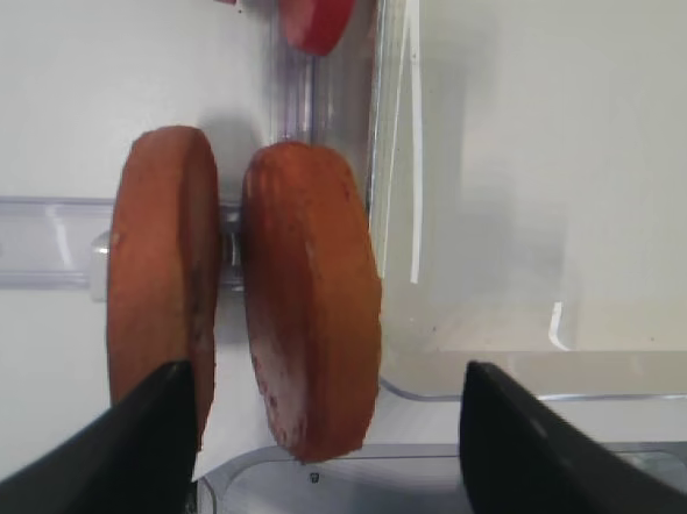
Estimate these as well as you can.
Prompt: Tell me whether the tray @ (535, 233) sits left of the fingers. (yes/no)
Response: no

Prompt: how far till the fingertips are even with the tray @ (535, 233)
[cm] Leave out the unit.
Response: 11.7

